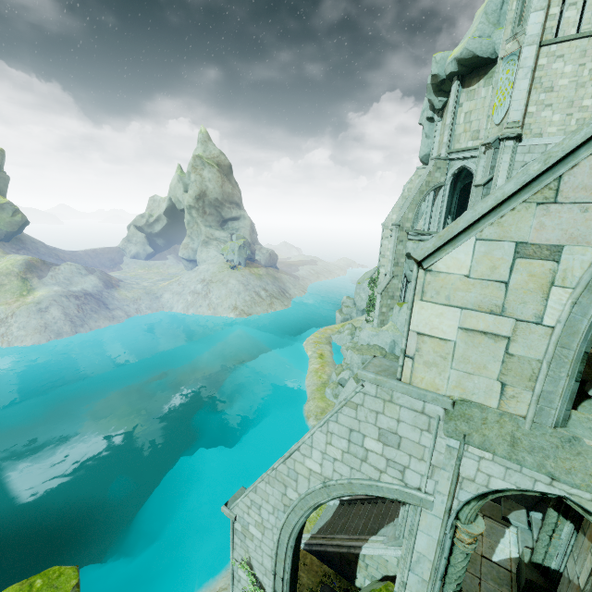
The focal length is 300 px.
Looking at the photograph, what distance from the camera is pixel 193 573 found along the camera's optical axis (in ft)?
44.1

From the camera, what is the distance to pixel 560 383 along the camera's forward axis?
4082 millimetres

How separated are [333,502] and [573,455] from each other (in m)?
13.8

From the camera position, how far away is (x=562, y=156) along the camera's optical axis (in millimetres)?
3607

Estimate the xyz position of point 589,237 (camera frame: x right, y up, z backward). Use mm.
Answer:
(3649, 730, -3678)

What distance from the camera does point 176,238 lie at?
77.1 metres

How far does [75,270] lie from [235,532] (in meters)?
50.1

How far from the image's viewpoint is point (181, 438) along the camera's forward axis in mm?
28125

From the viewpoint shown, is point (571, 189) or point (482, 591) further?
point (482, 591)

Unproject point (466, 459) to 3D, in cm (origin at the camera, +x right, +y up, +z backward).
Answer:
(285, -273, -495)

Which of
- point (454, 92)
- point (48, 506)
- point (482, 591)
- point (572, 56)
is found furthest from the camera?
point (454, 92)

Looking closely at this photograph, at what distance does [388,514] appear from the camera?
1249 cm

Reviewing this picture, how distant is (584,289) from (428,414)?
2910mm

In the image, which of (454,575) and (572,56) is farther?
(572,56)

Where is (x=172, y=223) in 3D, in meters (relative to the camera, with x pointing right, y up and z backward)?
(-30.22, 17.77, -72.44)

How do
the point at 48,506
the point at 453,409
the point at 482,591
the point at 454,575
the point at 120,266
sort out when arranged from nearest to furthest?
the point at 453,409, the point at 454,575, the point at 482,591, the point at 48,506, the point at 120,266

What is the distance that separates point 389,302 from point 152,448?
1080 inches

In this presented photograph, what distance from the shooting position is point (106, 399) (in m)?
32.8

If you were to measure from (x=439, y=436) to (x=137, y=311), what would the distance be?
162ft

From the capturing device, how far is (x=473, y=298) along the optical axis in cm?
449

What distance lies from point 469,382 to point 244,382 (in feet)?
101

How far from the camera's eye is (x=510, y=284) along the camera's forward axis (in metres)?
4.21

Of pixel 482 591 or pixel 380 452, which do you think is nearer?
pixel 380 452
